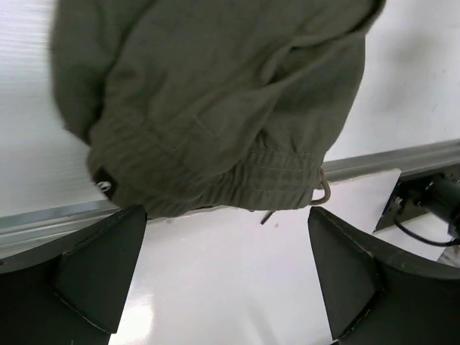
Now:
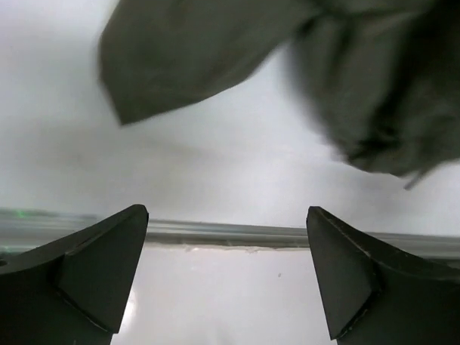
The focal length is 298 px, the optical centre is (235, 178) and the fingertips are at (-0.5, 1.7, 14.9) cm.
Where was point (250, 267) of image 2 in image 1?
[253, 230]
